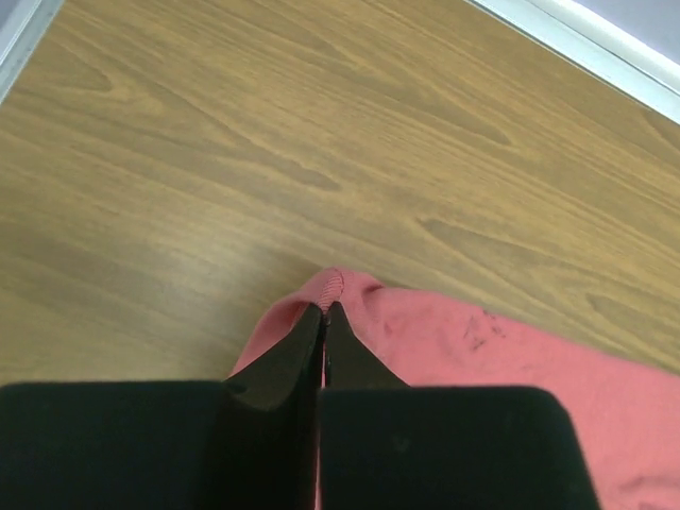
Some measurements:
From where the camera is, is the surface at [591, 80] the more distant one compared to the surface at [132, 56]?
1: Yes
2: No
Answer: 1
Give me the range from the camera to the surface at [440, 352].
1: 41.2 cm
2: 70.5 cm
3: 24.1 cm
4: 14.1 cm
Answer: 3
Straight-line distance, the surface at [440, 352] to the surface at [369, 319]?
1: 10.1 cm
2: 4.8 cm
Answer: 2
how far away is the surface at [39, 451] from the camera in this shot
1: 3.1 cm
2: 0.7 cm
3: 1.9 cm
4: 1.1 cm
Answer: 1
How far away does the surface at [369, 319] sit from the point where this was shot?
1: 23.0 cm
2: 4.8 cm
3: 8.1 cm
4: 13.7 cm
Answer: 1
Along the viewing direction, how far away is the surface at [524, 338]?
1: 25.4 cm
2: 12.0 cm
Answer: 1
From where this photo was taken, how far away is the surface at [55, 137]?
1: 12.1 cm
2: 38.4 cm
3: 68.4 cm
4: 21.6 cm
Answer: 4
